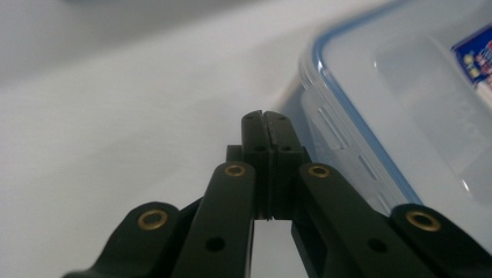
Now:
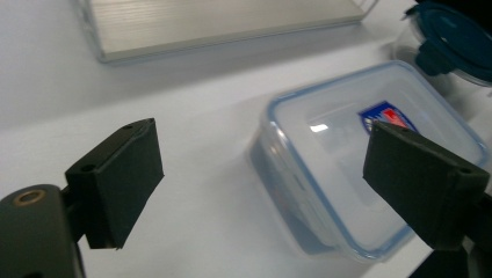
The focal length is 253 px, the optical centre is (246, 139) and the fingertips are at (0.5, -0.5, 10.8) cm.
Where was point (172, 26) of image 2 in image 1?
out of view
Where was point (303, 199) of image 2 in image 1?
[373, 191]
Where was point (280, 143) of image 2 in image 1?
[333, 105]
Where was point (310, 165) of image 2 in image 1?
[381, 134]
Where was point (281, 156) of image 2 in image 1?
[336, 126]
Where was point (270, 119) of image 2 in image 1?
[317, 66]
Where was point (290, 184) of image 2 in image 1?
[352, 170]
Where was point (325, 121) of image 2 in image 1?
[402, 62]
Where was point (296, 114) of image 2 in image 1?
[357, 54]
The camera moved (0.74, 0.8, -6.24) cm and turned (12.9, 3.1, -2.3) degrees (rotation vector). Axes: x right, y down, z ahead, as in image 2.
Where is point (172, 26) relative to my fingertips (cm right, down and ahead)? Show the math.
Match in image 1: out of view, so can't triangulate
Depth by eye: about 26.3 cm
Right of the camera: about -7.7 cm
Down from the camera: about -11.9 cm
Offset = (right, down, depth) - fingertips = (-7.7, -11.9, 26.3) - (0.5, -0.5, 10.8) = (-8.2, -11.4, 15.5) cm
Between the fingers? no
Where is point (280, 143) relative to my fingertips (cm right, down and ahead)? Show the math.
Match in image 1: (333, 105)
Lens distortion: small
With the camera's turn undone = (333, 105) rotated by (-12.9, -3.1, 2.3) degrees = (318, 166)
Parallax in x = 318 - 280 = 38 px
Pixels from centre = 318 - 246 = 72 px
Depth = (focal length * move right - pixels from centre * move ahead) / parallax = (253 * 0.74 - 72 * (-6.24)) / 38 = (187.22 - (-449.28)) / 38 = 636.5 / 38 = 16.8 cm
Right of the camera = (x - centre x) * depth / focal length = (280 - 246) * 16.8 / 253 = 2.3 cm
Down from the camera = (y - centre y) * depth / focal length = (143 - 139) * 16.8 / 253 = 0.3 cm
Offset = (right, down, depth) - fingertips = (2.3, 0.3, 16.8) - (0.5, -0.5, 10.8) = (1.8, 0.8, 6.0) cm
Between the fingers? no
